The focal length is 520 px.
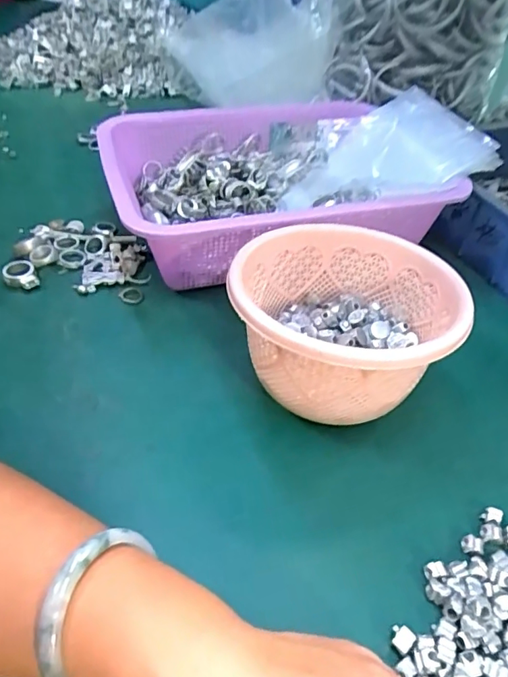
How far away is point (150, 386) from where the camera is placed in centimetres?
38.0

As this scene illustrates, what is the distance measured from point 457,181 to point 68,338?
35.3 cm

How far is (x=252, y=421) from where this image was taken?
36.0 centimetres

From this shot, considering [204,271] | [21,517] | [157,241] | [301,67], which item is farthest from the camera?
[301,67]

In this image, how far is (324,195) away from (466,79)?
10.03 inches

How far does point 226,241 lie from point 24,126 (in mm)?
425

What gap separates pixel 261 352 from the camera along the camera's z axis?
322mm

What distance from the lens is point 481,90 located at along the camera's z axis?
0.62 meters

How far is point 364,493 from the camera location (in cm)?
32.4

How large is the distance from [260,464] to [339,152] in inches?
14.80

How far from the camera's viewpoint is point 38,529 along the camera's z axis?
0.758 feet

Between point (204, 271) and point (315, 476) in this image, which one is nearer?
point (315, 476)

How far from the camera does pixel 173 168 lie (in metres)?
0.53

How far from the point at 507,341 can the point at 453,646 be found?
0.828ft

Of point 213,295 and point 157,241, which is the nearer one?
point 157,241

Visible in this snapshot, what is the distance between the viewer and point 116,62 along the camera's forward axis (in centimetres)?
77.4

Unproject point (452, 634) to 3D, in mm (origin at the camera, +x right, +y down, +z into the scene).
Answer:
(99, 148, 258)

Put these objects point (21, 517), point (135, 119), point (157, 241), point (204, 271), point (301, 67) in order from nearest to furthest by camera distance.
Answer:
point (21, 517)
point (157, 241)
point (204, 271)
point (135, 119)
point (301, 67)

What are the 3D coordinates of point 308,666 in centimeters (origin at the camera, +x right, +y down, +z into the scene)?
(2.1, 12.4, 19.4)

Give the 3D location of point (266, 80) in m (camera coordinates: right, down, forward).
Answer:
(0.016, -0.324, 0.669)

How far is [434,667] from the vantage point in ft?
0.79

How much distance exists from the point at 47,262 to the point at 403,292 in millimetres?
302

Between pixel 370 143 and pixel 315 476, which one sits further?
pixel 370 143
